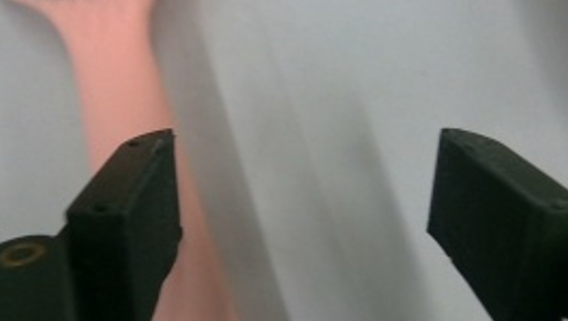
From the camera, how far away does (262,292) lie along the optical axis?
0.130 meters

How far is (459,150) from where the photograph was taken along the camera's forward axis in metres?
0.092

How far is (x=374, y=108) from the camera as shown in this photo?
135 mm

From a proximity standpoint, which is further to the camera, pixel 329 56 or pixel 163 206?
pixel 329 56

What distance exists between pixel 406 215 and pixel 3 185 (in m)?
0.116

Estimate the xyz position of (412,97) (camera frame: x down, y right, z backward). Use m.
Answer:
(-0.018, 0.037, -0.136)

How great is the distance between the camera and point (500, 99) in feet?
0.446

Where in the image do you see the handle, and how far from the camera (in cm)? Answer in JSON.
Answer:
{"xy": [131, 97], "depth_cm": 11.8}

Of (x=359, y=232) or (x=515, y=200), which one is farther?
(x=359, y=232)

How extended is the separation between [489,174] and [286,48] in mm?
73

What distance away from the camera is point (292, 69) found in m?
0.136

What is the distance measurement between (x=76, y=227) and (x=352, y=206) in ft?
0.265

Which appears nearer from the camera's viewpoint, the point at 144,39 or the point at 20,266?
the point at 20,266

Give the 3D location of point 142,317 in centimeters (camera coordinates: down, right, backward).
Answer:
(2.7, -2.4, -7.7)

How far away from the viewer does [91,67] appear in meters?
0.126

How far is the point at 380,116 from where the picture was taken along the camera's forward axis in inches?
5.32

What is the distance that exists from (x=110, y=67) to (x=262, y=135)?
4.6 centimetres

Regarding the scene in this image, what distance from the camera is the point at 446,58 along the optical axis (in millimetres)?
137
